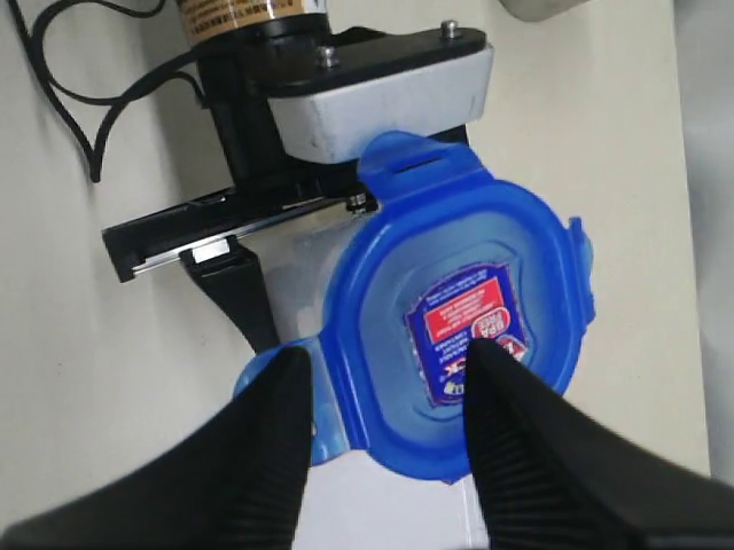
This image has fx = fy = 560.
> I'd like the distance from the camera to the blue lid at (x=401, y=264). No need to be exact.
6 in
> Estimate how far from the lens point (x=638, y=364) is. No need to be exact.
19 in
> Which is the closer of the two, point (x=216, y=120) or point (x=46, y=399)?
point (x=216, y=120)
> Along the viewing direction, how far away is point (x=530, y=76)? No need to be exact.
17 in
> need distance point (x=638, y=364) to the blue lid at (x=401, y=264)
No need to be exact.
16 in
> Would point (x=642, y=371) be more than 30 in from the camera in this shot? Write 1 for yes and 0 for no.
0
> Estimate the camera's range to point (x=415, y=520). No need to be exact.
15 in
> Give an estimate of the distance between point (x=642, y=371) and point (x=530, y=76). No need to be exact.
10 in
